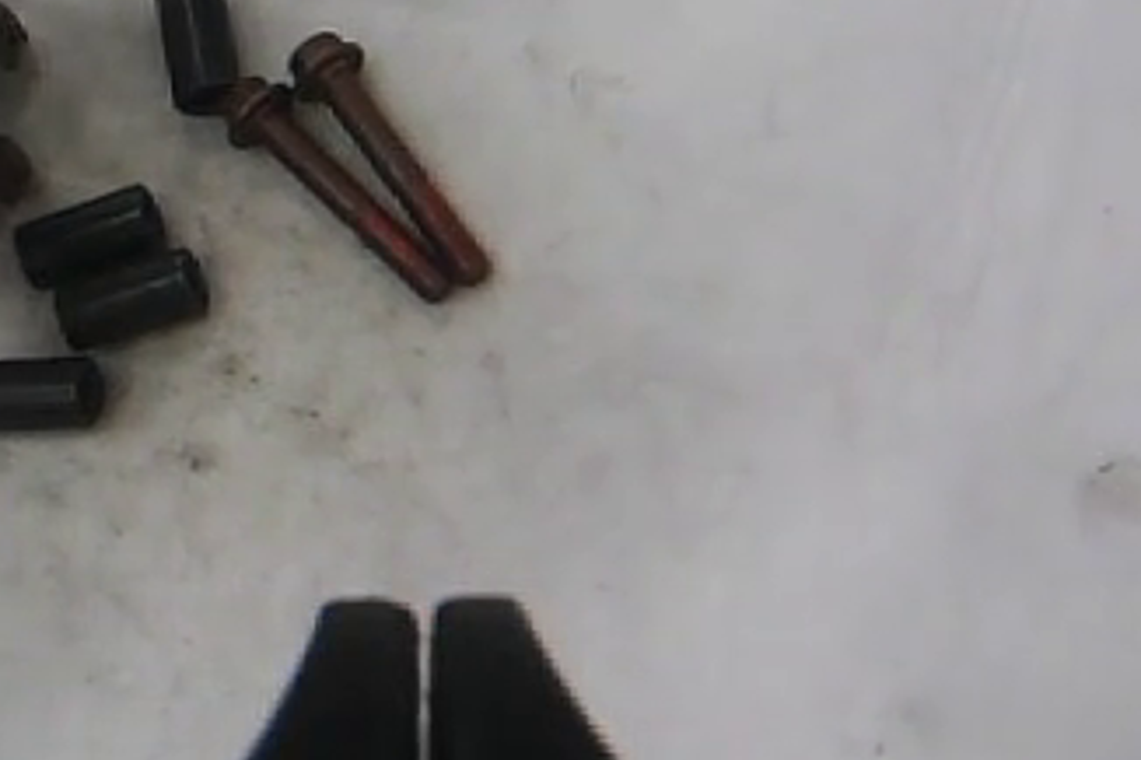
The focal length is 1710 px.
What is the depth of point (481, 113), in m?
0.426
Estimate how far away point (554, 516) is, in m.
0.390
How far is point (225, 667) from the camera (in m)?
0.396
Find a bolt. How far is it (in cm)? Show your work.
Location: (330, 61)
Endpoints: (305, 43), (489, 259)
Apparent span = √((489 - 305)² + (259 - 43)²) = 284 px
Real span ≈ 7.2 cm
Depth = focal length × real span / apparent span = 1710 × 7.2 / 284 = 43.4 cm
